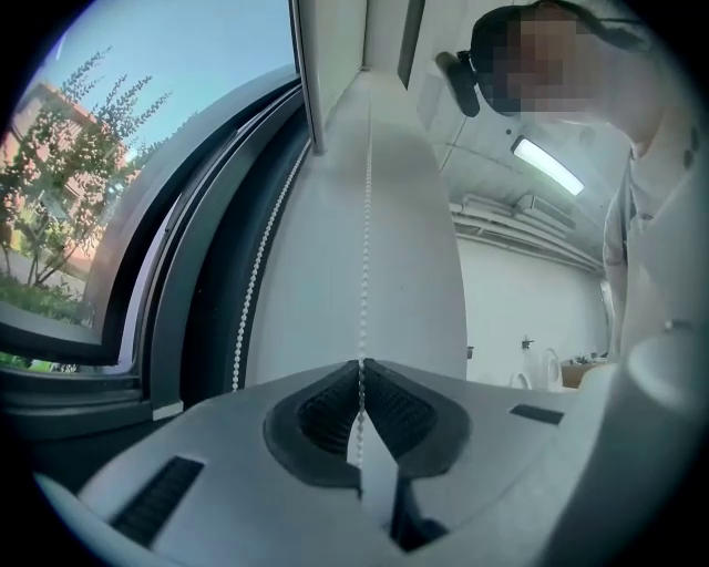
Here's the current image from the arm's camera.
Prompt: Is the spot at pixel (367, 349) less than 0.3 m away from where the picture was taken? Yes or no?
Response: Yes.

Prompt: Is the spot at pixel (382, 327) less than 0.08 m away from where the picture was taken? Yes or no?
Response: No.

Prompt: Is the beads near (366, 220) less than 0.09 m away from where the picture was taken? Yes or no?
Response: No.

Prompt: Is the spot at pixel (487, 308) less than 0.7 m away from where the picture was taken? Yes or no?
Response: No.

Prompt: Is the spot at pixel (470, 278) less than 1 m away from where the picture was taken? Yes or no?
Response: No.

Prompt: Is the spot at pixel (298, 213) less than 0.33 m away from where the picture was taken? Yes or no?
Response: Yes.

